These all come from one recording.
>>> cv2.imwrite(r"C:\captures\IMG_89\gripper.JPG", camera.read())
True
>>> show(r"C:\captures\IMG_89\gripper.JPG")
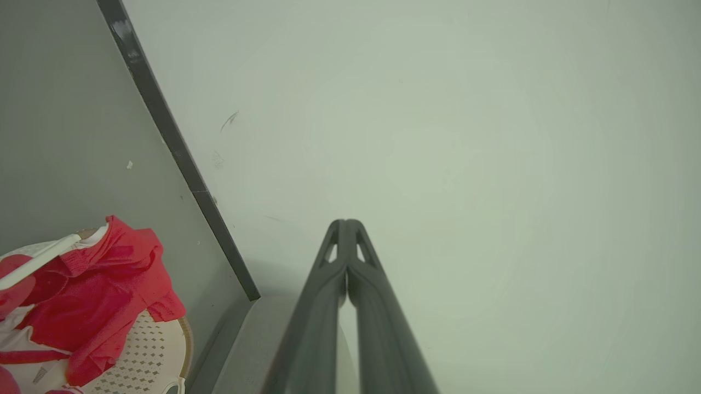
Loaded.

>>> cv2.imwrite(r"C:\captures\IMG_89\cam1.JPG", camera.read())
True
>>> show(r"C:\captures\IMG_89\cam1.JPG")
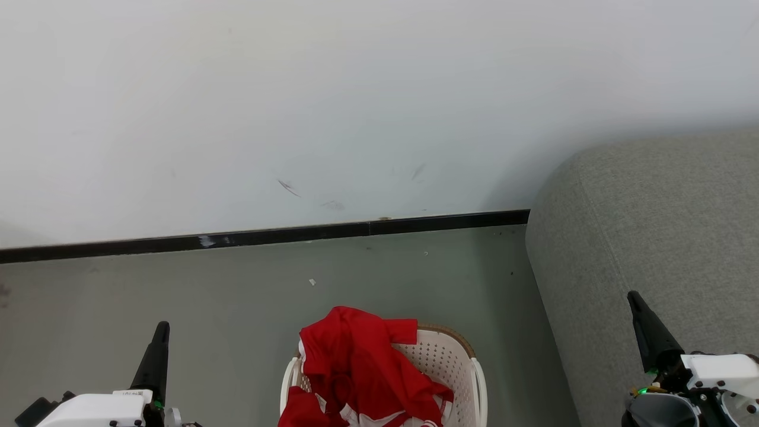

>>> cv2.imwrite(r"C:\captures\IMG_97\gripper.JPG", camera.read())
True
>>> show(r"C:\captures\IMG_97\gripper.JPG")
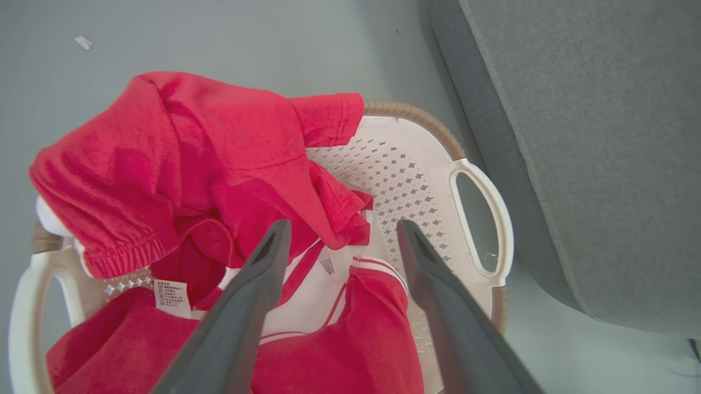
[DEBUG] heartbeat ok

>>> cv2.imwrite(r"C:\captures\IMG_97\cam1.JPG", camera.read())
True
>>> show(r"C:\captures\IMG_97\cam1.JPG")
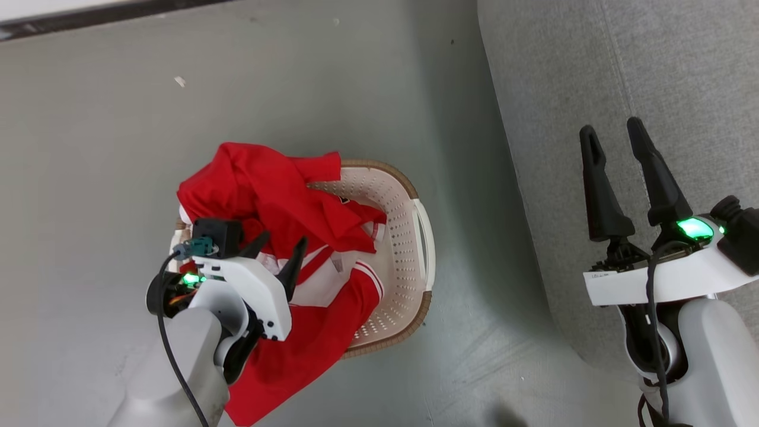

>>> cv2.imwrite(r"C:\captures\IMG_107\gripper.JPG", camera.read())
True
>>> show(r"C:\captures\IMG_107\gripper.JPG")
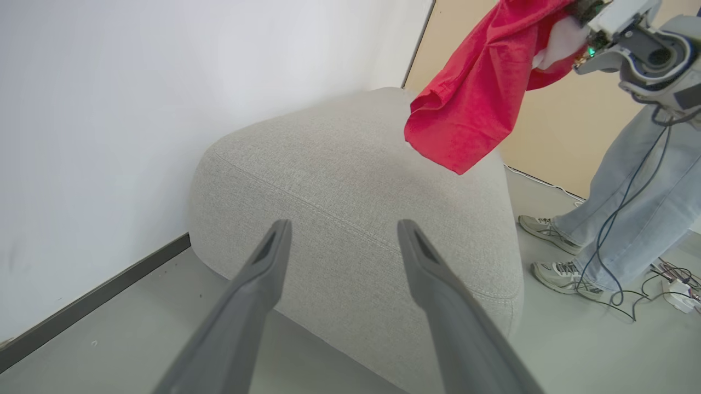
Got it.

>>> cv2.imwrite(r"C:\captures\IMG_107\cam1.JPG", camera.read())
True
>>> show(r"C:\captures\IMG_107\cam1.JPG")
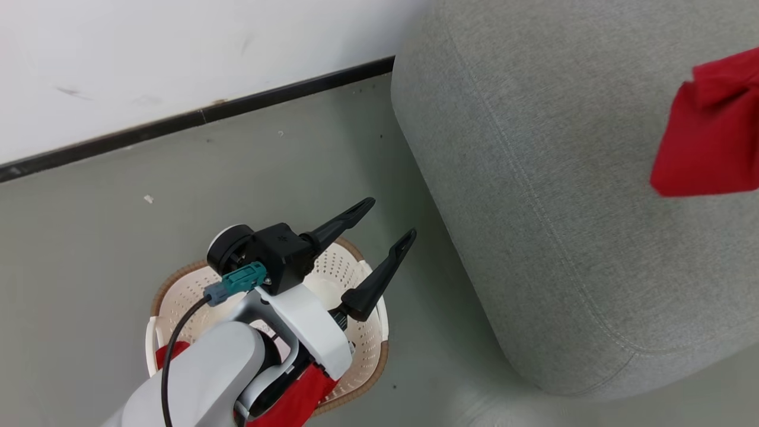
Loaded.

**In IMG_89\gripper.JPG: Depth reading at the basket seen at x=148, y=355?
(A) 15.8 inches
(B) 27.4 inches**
(A) 15.8 inches

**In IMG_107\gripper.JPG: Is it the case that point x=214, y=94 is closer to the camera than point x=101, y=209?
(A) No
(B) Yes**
(A) No

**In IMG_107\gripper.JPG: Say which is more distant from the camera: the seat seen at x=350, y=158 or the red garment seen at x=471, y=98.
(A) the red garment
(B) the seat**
(B) the seat

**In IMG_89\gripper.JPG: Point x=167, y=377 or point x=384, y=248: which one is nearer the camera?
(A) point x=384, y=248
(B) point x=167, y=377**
(B) point x=167, y=377

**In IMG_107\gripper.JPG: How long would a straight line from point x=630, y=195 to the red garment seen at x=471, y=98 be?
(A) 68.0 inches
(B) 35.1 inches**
(B) 35.1 inches

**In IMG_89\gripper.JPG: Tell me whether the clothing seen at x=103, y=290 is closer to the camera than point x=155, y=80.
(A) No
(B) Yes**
(B) Yes

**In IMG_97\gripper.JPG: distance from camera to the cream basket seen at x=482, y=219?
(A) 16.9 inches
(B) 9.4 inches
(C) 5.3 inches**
(A) 16.9 inches

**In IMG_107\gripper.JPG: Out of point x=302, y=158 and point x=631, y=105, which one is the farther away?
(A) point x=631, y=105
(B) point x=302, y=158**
(A) point x=631, y=105

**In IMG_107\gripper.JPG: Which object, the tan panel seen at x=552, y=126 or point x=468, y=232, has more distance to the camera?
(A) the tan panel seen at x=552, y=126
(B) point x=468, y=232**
(A) the tan panel seen at x=552, y=126

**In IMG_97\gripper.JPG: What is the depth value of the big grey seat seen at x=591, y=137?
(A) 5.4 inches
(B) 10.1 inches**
(B) 10.1 inches

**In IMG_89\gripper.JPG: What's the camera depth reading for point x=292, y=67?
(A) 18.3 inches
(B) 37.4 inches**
(A) 18.3 inches

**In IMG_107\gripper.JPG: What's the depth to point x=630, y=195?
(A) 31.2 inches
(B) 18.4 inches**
(A) 31.2 inches

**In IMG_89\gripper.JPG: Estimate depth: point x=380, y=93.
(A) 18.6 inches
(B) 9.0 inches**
(A) 18.6 inches

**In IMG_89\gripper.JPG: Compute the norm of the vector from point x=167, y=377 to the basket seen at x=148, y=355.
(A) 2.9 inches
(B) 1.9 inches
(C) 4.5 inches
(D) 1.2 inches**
(B) 1.9 inches

